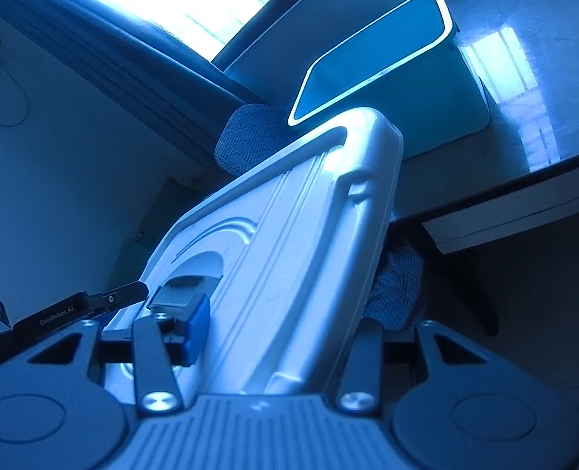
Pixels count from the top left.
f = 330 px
Operator: Tell me the distance from the viewpoint to the spot at pixel (474, 142). Give it in centimeters.
Robot: 43.4
Operator: Are the camera and the spot at pixel (27, 75) separated by more than 70 cm?
Robot: yes
Operator: What's the distance to the spot at pixel (394, 0) from the camera position (centimeters)?
Robot: 89.0
Operator: For the spot at pixel (376, 31) and the spot at pixel (224, 44), whose distance to the camera is larger?
Robot: spot at pixel (224, 44)
Operator: If you measured from the camera, would the spot at pixel (395, 261) or the spot at pixel (137, 25) be closer?
Robot: spot at pixel (395, 261)
Operator: Measure the straight-line distance from the spot at pixel (224, 44) to the spot at pixel (376, 31). Give it in centimeters.
Robot: 102.6
Operator: How far is the spot at pixel (137, 25) away from the spot at pixel (474, 142) (centimeters)?
Robot: 127.2
Operator: Between the spot at pixel (394, 0) and the spot at pixel (27, 75), how far is it (centimeters)?
Robot: 187.4
